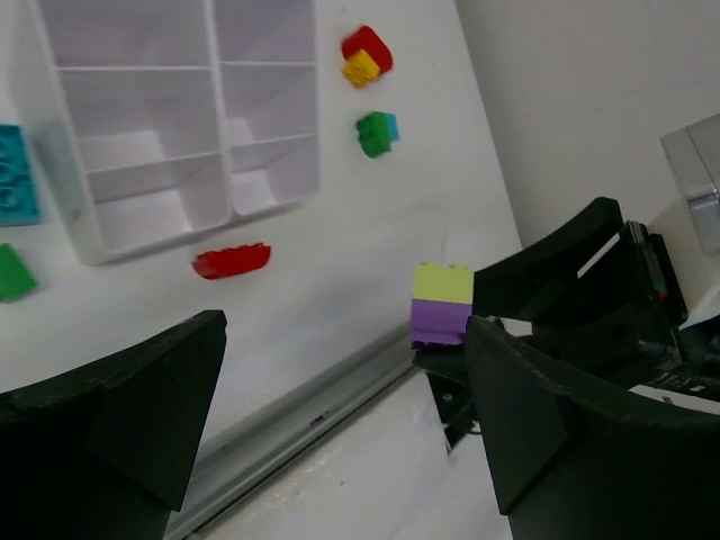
To spot the teal lego at 14,174 near the end of an edge-to-edge sweep of the photo, should the sweep begin at the left or right edge?
Right
Which edge should a side-to-side scan start from, left or right, if the red lego at 231,260 is meant to come after the teal lego at 14,174?
Left
